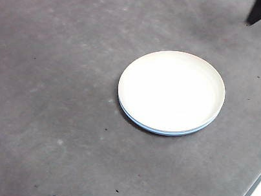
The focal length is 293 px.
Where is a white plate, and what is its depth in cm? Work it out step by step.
Location: (172, 92)
Endpoints: (117, 93), (225, 93)
Span in pixels = 225 - 117 = 108 px
True span ≈ 20.5 cm
Distance from the camera = focal length * true span / span in pixels = 293 * 20.5 / 108 = 55.6 cm
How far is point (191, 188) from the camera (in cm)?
47.1
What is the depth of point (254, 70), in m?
0.65
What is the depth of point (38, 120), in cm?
52.5
